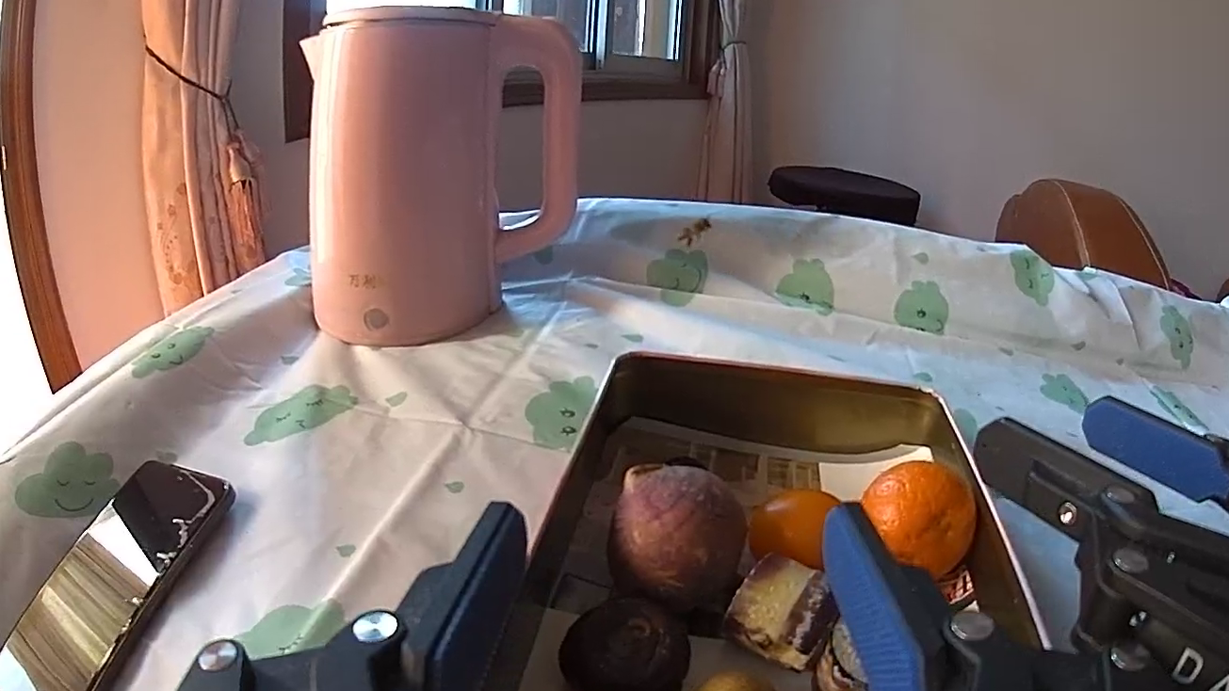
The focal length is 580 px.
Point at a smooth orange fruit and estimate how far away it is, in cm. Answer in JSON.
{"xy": [922, 509], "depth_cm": 17.9}
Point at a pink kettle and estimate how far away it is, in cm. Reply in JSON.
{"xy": [409, 241], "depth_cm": 32.2}
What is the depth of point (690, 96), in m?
2.125
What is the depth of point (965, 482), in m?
0.191
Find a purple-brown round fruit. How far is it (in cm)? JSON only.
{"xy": [676, 543], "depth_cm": 16.3}
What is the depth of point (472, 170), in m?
0.334
